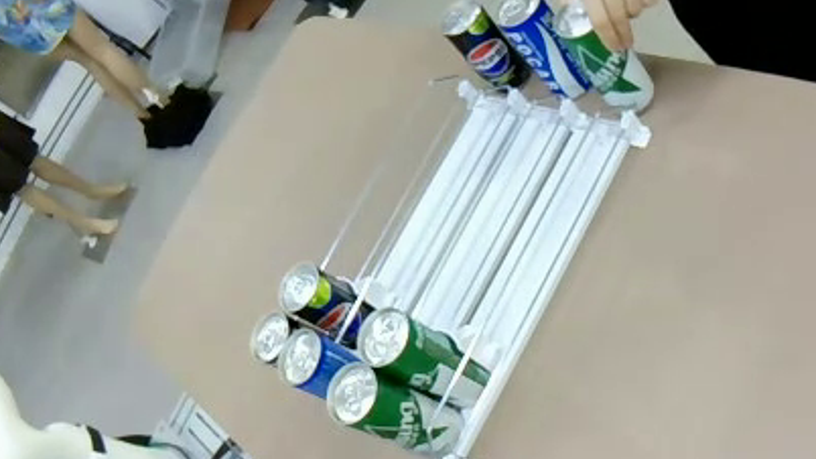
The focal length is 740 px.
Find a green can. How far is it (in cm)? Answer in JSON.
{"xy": [390, 411], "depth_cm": 58.5}
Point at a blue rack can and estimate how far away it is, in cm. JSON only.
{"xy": [313, 356], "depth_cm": 62.0}
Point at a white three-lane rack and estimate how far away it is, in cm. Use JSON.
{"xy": [484, 230], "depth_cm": 76.1}
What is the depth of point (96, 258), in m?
2.99
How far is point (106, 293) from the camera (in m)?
2.81
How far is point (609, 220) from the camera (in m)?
0.69
